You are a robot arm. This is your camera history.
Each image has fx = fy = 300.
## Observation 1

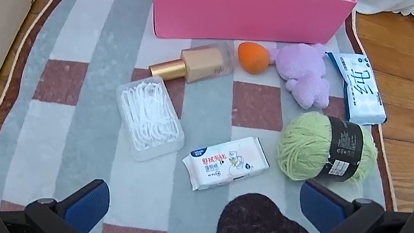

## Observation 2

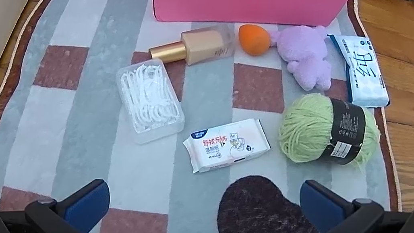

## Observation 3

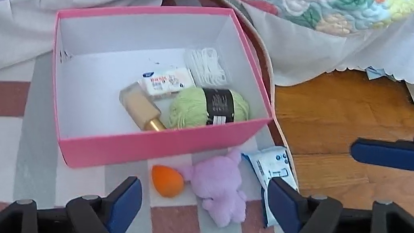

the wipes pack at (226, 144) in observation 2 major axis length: 0.086 m
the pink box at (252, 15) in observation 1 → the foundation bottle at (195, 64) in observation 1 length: 0.107 m
